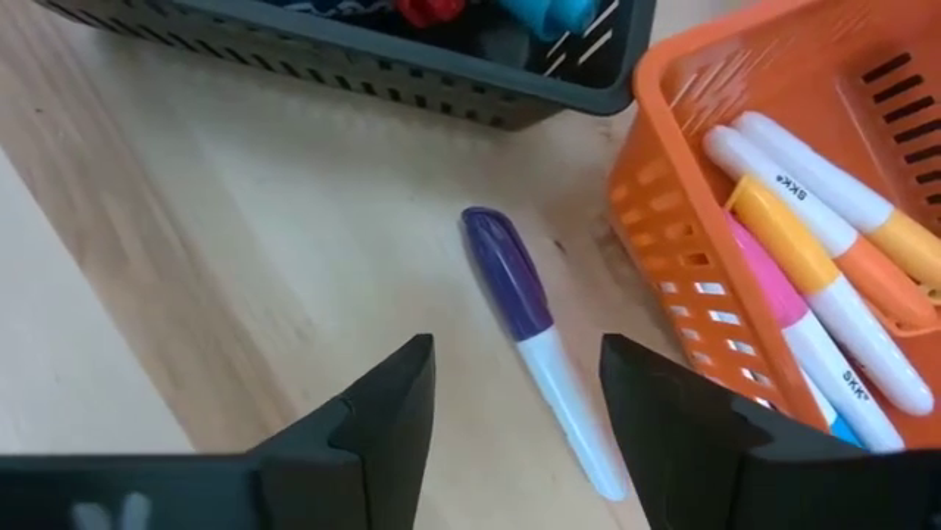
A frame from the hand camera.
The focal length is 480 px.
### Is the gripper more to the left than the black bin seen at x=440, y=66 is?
Nope.

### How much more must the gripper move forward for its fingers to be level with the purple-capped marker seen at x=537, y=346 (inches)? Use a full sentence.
Moving straight along its axis, the tool tip reaches the level of the purple-capped marker seen at x=537, y=346 after 0.7 in.

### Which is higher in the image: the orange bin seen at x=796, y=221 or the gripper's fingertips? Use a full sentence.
The orange bin seen at x=796, y=221 is higher in the image.

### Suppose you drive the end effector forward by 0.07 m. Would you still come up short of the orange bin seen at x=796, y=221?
Nope.

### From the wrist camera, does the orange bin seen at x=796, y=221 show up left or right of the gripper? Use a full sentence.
The lateral correction needed for the orange bin seen at x=796, y=221 is to the right.

